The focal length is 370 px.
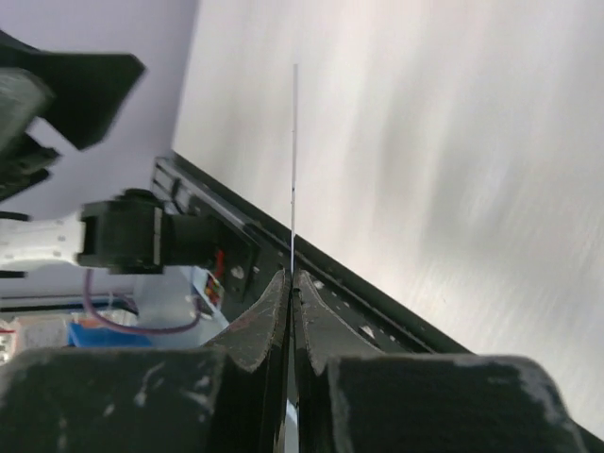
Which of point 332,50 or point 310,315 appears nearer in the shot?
point 310,315

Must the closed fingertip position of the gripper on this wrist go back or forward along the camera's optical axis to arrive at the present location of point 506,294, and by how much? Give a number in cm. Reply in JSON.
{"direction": "forward", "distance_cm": 5.1}

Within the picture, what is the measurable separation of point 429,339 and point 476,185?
100 mm

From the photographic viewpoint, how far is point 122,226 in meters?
0.368

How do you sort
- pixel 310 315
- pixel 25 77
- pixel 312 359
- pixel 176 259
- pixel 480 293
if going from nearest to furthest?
pixel 312 359 < pixel 310 315 < pixel 25 77 < pixel 480 293 < pixel 176 259

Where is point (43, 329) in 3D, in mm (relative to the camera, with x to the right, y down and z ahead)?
(-570, 221, 807)

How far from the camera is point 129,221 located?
371 mm

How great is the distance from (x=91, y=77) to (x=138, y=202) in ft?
0.581

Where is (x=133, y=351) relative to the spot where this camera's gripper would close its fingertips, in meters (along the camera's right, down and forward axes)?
(-0.012, -0.009, -0.115)

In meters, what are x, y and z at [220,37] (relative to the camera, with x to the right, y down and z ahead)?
(-0.114, -0.269, 0.513)

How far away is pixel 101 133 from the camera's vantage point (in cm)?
24.0

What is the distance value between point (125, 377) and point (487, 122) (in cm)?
23.2

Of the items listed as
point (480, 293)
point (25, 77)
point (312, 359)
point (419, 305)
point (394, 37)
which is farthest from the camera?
point (394, 37)

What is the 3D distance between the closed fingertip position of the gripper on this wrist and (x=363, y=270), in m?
0.143

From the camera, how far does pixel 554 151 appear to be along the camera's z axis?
0.185 m

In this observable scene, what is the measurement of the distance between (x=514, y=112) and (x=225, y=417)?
0.225m

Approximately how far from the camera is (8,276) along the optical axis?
50.4cm

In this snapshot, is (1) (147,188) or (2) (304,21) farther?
(1) (147,188)

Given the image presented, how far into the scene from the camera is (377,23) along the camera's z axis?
284mm

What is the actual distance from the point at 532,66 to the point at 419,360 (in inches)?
8.70

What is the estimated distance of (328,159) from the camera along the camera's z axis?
1.051ft

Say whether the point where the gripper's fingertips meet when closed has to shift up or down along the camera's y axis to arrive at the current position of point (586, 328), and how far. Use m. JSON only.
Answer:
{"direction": "down", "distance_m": 0.026}

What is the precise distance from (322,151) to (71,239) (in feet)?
0.920

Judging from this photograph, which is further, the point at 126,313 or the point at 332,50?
the point at 126,313

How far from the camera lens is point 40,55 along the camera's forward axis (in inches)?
8.46

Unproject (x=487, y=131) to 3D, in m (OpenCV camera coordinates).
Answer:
(0.108, -0.057, 0.213)

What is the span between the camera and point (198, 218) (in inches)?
17.51
